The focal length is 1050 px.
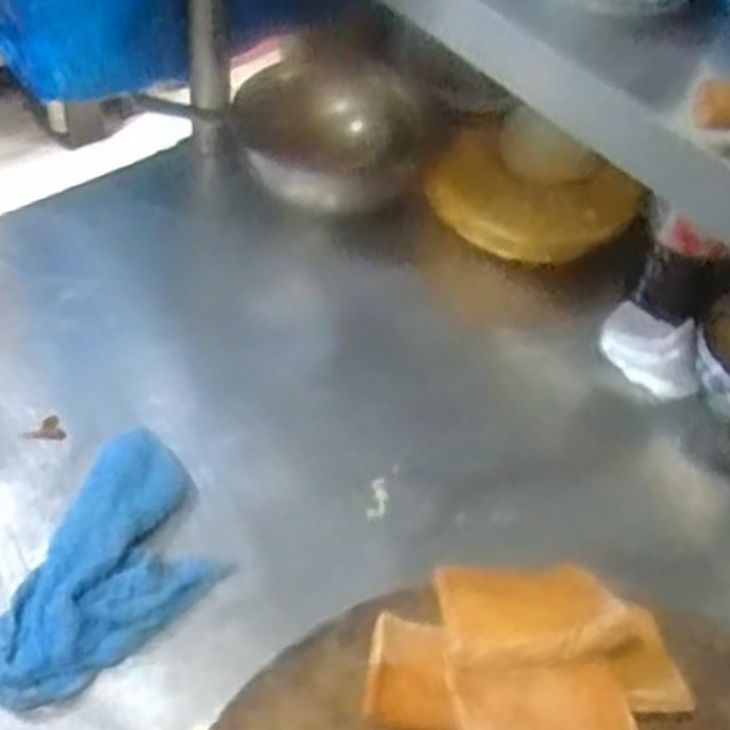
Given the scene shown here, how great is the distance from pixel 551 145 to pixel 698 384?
0.256 meters

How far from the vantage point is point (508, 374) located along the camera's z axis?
34.06 inches

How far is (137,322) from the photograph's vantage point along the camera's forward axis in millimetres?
818

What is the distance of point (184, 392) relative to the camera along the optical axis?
2.538 feet

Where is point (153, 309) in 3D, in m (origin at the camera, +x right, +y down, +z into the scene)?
(-0.169, -0.044, 0.824)

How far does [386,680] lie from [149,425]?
0.290 meters

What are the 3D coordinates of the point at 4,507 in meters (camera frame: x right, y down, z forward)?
(-0.250, 0.099, 0.704)

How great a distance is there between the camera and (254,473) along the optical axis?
74.0cm

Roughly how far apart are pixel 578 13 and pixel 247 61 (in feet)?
1.412

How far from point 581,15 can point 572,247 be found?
32.3cm

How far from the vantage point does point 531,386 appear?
0.865 metres

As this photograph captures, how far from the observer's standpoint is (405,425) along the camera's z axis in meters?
0.792

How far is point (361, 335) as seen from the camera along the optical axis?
836 millimetres

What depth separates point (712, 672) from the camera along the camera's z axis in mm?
600

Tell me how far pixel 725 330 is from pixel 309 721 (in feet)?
1.468

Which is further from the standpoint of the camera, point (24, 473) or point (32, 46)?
point (32, 46)

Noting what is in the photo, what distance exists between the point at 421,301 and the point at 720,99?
403 mm

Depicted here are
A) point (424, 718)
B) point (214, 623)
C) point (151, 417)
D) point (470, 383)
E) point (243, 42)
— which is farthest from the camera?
point (243, 42)

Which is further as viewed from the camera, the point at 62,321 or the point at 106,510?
the point at 62,321

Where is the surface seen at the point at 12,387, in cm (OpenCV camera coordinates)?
(-26.9, 1.7, 77.3)

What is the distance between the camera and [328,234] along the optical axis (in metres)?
0.887

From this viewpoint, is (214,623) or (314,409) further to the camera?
(314,409)

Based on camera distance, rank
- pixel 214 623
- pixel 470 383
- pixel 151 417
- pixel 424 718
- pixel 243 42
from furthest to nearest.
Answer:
pixel 243 42 → pixel 470 383 → pixel 151 417 → pixel 214 623 → pixel 424 718
